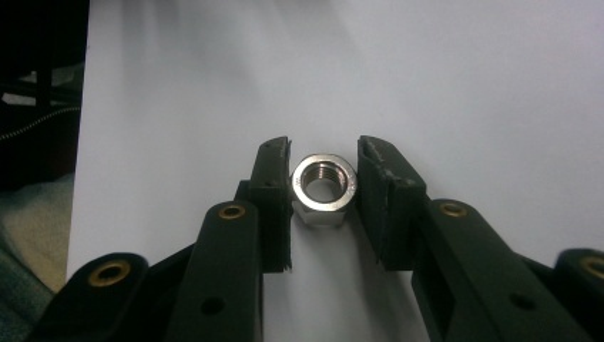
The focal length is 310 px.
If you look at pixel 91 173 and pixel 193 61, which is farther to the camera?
pixel 193 61

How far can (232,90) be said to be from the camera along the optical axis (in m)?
0.146

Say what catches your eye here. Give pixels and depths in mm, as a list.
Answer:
- steel hex nut (324, 188): 100 mm

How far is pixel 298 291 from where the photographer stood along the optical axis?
0.329 feet

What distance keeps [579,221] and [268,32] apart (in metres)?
0.150

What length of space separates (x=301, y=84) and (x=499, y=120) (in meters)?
0.081

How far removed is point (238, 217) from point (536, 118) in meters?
0.112

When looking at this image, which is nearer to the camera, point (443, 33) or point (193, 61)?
point (443, 33)

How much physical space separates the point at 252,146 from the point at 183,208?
37mm

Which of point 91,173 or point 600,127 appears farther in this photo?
point 91,173

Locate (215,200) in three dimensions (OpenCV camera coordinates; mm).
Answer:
(-34, 12, 121)

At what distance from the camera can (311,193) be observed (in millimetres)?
100

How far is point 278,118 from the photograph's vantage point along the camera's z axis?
13.4 centimetres

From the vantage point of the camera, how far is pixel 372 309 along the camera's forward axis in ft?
0.309

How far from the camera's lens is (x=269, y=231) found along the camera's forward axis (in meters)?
0.077

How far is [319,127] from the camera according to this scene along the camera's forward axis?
0.128m

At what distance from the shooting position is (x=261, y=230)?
0.246 ft

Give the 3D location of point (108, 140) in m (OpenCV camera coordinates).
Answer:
(-0.092, -0.015, 0.148)
